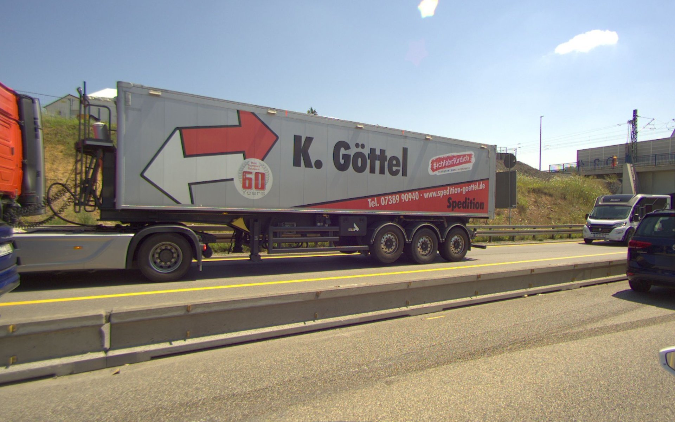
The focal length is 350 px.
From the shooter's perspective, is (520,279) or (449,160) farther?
(449,160)

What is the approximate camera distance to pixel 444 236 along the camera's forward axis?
10.7 m

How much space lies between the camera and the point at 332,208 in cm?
874

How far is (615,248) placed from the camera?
627cm

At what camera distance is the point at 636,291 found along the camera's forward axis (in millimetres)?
6743

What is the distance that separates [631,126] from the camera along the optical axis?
52938 mm

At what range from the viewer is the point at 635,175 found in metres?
42.3

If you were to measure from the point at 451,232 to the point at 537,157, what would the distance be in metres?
52.7

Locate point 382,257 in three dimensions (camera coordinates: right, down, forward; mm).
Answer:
(1310, 1302, 10674)

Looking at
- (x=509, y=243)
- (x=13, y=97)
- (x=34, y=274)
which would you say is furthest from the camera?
(x=509, y=243)

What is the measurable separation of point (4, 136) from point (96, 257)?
93.2 inches

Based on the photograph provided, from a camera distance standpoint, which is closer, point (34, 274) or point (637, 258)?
point (34, 274)

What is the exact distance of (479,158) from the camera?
1120 cm

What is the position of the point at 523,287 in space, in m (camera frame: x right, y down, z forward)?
(3.40, 1.33, 6.43)

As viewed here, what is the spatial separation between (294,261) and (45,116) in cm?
653

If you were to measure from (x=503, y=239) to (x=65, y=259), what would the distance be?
57.4 ft

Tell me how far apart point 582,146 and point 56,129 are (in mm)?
73089

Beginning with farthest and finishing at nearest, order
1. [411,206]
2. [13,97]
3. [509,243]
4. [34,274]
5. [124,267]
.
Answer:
[509,243]
[411,206]
[124,267]
[13,97]
[34,274]

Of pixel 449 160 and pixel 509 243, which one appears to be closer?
pixel 449 160

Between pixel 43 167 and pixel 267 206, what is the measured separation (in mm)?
4762

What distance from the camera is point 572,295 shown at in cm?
639

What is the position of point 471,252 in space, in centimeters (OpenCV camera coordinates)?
(474, 135, 1246)

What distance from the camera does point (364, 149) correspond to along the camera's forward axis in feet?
29.7
